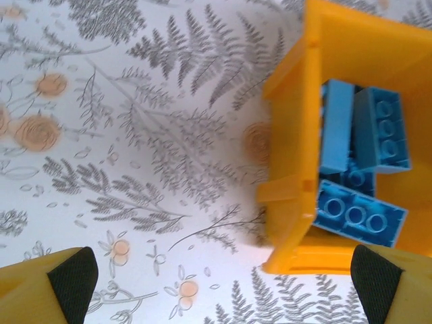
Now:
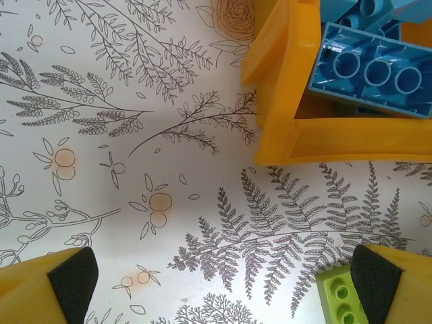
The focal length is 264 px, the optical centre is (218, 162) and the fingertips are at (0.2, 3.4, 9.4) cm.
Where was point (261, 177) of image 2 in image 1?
[267, 275]
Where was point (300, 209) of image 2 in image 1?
[295, 303]
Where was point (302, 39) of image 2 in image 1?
[305, 212]
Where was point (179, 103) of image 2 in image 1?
[211, 211]
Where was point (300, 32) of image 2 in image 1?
[304, 208]
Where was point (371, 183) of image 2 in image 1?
[352, 286]
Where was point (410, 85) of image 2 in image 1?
[378, 226]
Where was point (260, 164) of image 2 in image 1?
[269, 272]
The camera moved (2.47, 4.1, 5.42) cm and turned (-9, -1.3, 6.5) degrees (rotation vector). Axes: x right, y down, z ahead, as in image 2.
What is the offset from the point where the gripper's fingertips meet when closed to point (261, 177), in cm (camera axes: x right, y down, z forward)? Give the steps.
In image 1: (267, 275)
Lens distortion: small
Corrected for the turn = (267, 275) rotated by (9, 1.3, -6.5) degrees = (280, 223)
Parallax in y = 223 - 177 = 46 px
Pixels from centre = 223 - 162 = 61 px
Depth = (focal length * move down - pixels from centre * move ahead) / parallax = (264 * 4.1 - 61 * 5.42) / 46 = (1082.4 - 330.62) / 46 = 751.78 / 46 = 16.3 cm
Right of the camera = (x - centre x) * depth / focal length = (261 - 218) * 16.3 / 264 = 2.7 cm
Down from the camera = (y - centre y) * depth / focal length = (177 - 162) * 16.3 / 264 = 0.9 cm
Offset = (right, down, depth) - fingertips = (2.7, 0.9, 16.3) - (0.2, 3.4, 9.4) = (2.5, -2.5, 6.9) cm
Is that point where the fingertips would close? no
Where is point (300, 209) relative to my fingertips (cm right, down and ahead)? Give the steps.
In image 1: (295, 303)
Lens distortion: small
Corrected for the turn = (295, 303) rotated by (9, 1.3, -6.5) degrees = (309, 245)
Parallax in y = 245 - 209 = 36 px
Pixels from centre = 245 - 162 = 83 px
Depth = (focal length * move down - pixels from centre * move ahead) / parallax = (264 * 4.1 - 83 * 5.42) / 36 = (1082.4 - 449.86) / 36 = 632.54 / 36 = 17.6 cm
Right of the camera = (x - centre x) * depth / focal length = (300 - 218) * 17.6 / 264 = 5.5 cm
Down from the camera = (y - centre y) * depth / focal length = (209 - 162) * 17.6 / 264 = 3.1 cm
Offset = (right, down, depth) - fingertips = (5.5, 3.1, 17.6) - (0.2, 3.4, 9.4) = (5.3, -0.3, 8.2) cm
Is that point where the fingertips would close? no
